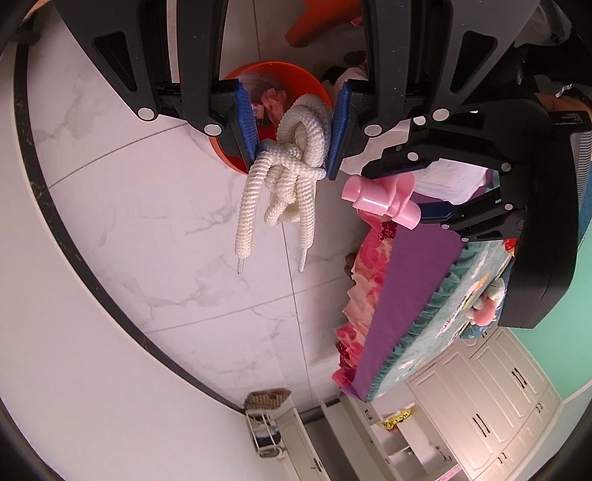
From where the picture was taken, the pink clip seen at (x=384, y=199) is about 15 centimeters away.
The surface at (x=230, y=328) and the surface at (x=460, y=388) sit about 231 centimeters from each other.
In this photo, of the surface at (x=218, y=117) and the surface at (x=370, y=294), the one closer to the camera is the surface at (x=218, y=117).
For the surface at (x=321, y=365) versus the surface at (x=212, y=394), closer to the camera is the surface at (x=212, y=394).
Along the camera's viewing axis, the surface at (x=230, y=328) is 100 centimeters out.
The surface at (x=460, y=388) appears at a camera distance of 143 centimeters.
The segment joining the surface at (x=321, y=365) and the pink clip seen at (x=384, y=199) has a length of 189 centimeters.
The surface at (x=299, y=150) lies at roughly 10 centimeters from the camera.
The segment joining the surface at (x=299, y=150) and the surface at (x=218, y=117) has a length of 4 centimeters.
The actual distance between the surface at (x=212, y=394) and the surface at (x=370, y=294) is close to 146 centimeters.
